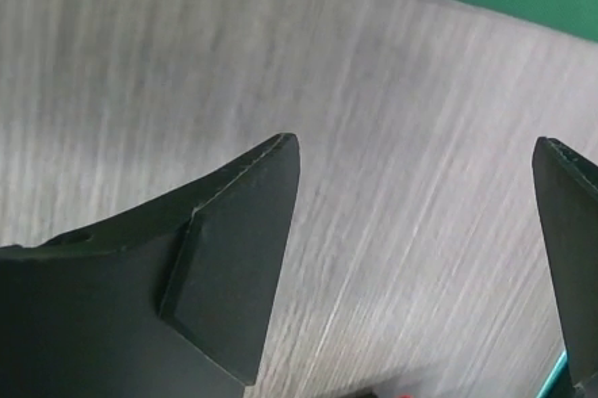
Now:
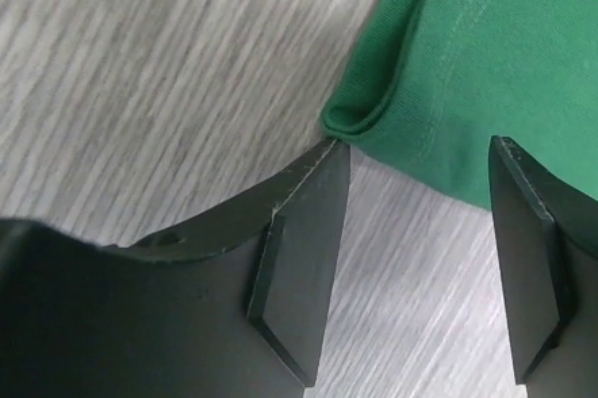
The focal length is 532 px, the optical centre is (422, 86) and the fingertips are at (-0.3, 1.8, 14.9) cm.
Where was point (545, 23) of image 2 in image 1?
out of view
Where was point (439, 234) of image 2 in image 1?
[432, 37]
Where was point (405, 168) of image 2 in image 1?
out of view
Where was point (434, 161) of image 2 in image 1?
out of view
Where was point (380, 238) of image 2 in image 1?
[374, 42]
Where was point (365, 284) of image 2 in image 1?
[367, 88]
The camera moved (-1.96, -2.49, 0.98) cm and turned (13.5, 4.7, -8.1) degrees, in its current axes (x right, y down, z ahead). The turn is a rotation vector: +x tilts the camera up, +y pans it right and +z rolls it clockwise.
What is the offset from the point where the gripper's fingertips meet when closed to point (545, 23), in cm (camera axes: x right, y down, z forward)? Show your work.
Same point in image 1: out of view, so can't triangulate
Estimated depth: about 17.1 cm
Right of the camera = (x - centre x) * depth / focal length = (545 - 422) * 17.1 / 532 = 4.0 cm
Down from the camera = (y - centre y) * depth / focal length = (23 - 86) * 17.1 / 532 = -2.0 cm
From the fingertips = (right, down, depth) - fingertips = (4.0, -2.0, 17.1) - (-0.3, 1.8, 14.9) = (4.3, -3.8, 2.2) cm
Between the fingers? no
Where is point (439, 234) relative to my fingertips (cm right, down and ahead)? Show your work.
Same point in image 1: (432, 37)
Lens distortion: small
With the camera's turn undone = (432, 37) rotated by (-13.5, -4.7, 8.1) degrees = (386, 161)
Disparity in y = 161 - 234 = -73 px
Pixels from centre = 161 - 86 = 75 px
Depth = (focal length * move down - pixels from centre * move ahead) / disparity = (532 * (-2.49) - 75 * 0.98) / (-73) = (-1324.68 - 73.5) / (-73) = -1398.18 / (-73) = 19.2 cm
Right of the camera = (x - centre x) * depth / focal length = (439 - 422) * 19.2 / 532 = 0.6 cm
Down from the camera = (y - centre y) * depth / focal length = (234 - 86) * 19.2 / 532 = 5.3 cm
From the fingertips = (right, down, depth) - fingertips = (0.6, 5.3, 19.2) - (-0.3, 1.8, 14.9) = (0.9, 3.5, 4.3) cm
Between the fingers? no
